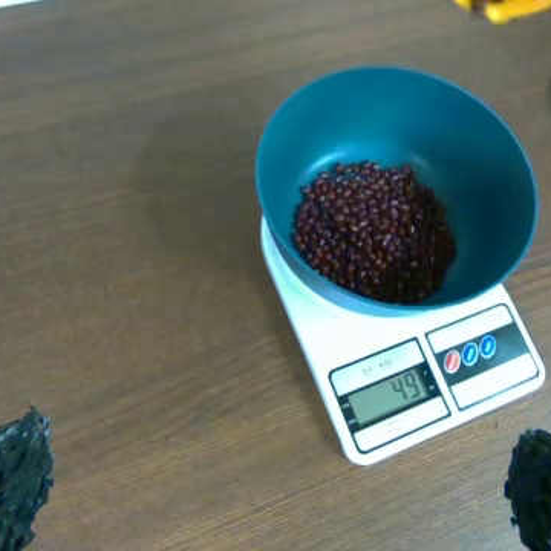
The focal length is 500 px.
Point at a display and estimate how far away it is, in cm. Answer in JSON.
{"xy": [398, 391], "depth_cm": 32.6}
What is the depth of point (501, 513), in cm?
31.9
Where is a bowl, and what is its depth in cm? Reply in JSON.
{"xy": [387, 115], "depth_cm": 35.2}
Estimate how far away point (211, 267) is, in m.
0.371
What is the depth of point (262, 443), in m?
0.323
